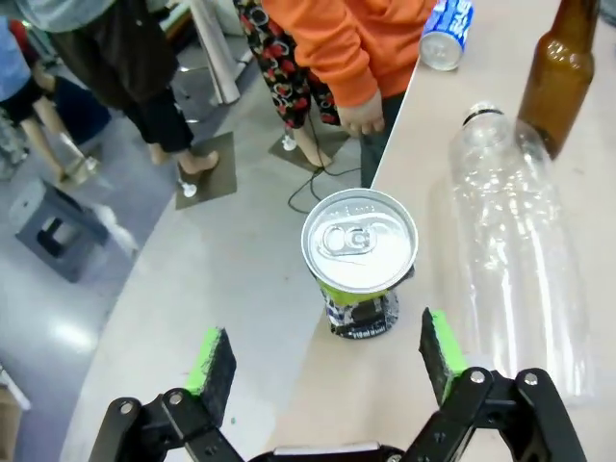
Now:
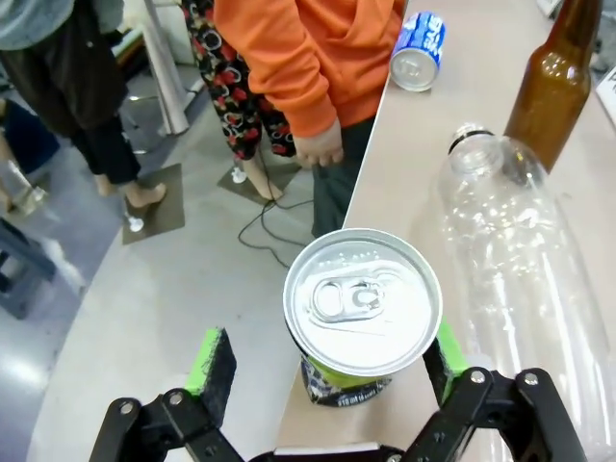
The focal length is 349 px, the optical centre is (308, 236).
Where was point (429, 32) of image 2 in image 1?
[457, 14]
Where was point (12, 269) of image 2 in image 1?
[65, 236]
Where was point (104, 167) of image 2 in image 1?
[156, 137]
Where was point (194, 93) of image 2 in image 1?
[245, 64]
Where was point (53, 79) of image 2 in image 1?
[104, 56]
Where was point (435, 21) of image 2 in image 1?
[463, 4]
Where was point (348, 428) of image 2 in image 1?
[361, 360]
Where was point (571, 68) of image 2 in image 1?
[573, 54]
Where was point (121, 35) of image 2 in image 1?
[169, 10]
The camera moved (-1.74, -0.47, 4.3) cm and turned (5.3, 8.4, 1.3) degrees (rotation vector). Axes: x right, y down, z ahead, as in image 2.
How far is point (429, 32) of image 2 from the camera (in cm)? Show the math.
In image 1: (457, 14)
Lens distortion: too large to triangulate
Estimated depth ≈ 33.4 cm
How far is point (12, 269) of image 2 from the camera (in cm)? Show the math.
In image 1: (65, 236)
Lens distortion: too large to triangulate
Estimated depth ≈ 128.5 cm
